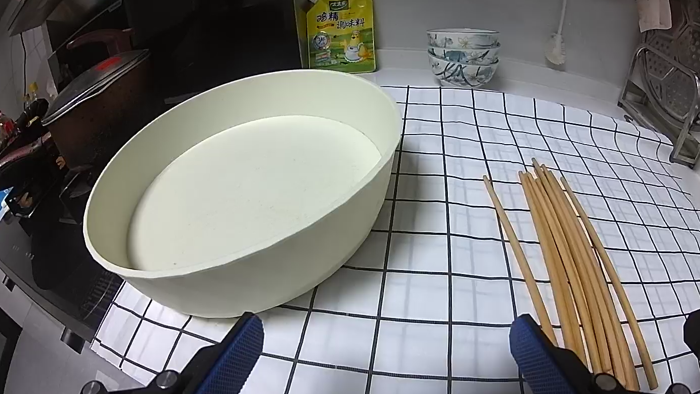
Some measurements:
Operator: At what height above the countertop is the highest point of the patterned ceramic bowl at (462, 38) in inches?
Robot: 4.3 inches
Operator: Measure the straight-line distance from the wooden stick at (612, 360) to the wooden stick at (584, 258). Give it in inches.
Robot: 3.6 inches
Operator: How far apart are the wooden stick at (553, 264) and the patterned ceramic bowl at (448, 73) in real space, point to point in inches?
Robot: 13.5 inches
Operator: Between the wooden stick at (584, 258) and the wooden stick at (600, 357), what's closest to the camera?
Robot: the wooden stick at (600, 357)
